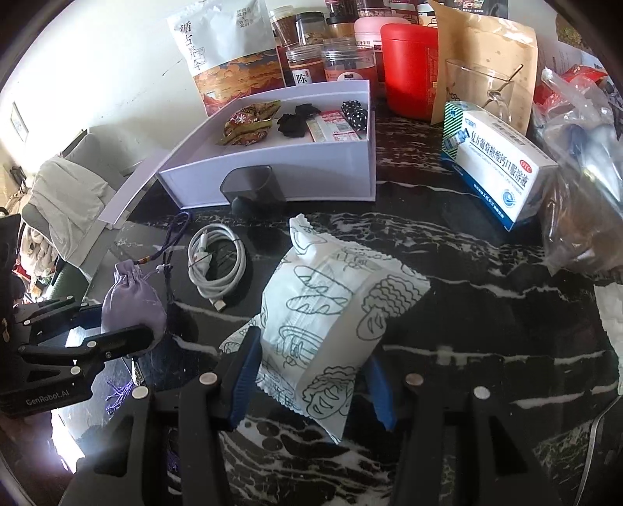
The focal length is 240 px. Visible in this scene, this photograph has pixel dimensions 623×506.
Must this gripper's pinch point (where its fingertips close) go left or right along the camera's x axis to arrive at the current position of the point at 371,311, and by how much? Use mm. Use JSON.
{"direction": "right", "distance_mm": 24}

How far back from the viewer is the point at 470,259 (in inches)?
5.95

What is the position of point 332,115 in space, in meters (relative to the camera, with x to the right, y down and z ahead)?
(0.033, -0.223, 0.295)

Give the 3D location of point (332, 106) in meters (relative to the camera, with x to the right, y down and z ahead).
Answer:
(0.036, -0.256, 0.312)

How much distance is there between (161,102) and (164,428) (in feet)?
2.865

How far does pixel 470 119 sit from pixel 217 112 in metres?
0.335

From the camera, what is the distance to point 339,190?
0.197 m

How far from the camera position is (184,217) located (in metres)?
0.247

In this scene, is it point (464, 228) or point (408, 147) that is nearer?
point (464, 228)

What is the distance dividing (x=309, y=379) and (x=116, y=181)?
104.4 cm

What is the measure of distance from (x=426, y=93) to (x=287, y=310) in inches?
13.27

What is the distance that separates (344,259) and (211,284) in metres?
0.111

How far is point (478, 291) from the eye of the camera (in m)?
0.137

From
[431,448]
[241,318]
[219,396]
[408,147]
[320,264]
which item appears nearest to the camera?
[431,448]

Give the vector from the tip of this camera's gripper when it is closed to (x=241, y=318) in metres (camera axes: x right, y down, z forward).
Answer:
(-0.050, -0.001, 0.034)

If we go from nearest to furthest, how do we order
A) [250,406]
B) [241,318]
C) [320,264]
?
[320,264], [250,406], [241,318]

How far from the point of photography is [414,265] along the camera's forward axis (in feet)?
0.522

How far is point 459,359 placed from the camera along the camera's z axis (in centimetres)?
11.8

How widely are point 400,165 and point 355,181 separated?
0.078 metres

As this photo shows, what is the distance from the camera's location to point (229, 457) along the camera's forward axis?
0.110 m

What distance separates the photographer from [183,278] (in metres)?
0.196

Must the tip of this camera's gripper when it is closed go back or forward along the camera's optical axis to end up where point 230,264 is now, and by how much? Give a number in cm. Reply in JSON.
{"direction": "forward", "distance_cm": 6.3}

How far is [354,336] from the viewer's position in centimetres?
9.4

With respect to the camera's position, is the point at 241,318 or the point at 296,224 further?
the point at 241,318

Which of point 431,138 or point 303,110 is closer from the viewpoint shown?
point 431,138

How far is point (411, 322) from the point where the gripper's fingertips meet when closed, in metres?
0.063

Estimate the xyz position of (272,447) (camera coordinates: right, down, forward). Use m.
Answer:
(-0.022, 0.105, 0.112)
